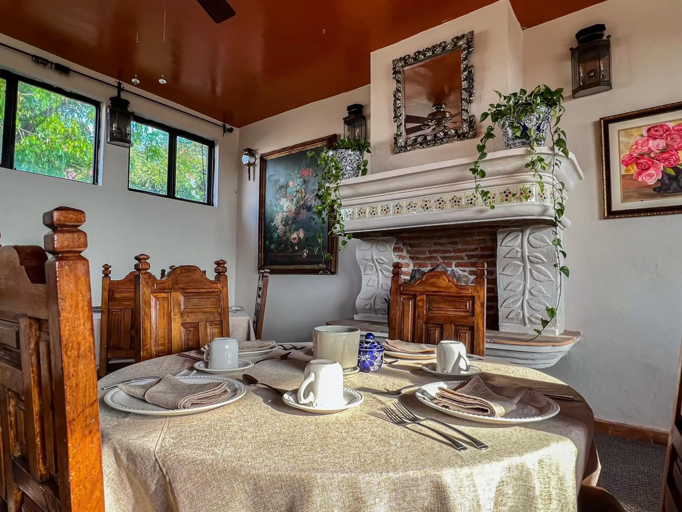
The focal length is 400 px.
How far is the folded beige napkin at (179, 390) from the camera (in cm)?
74.8
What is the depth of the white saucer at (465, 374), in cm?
99.2
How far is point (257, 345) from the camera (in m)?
1.29
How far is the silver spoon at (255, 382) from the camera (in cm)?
90.2
